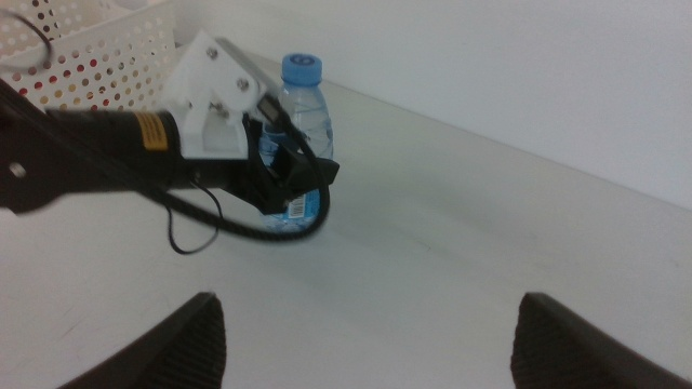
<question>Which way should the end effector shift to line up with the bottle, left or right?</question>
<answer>It's left for the bottle.</answer>
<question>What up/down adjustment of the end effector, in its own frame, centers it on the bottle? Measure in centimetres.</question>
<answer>Shift 0.8 cm up to line up.</answer>
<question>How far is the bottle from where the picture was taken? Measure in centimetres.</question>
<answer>I'd estimate 38.9 cm.</answer>
